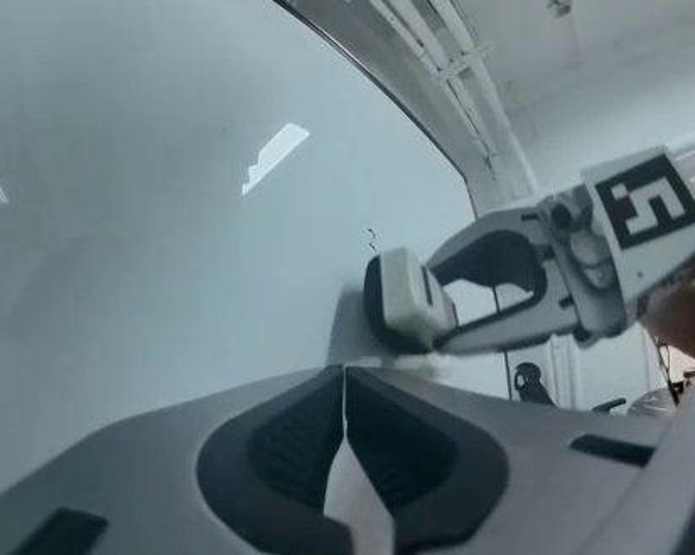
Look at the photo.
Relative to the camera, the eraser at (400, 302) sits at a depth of 5.9 inches.
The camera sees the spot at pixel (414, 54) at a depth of 60.2 inches.
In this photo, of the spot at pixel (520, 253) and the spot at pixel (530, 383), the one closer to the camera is the spot at pixel (520, 253).
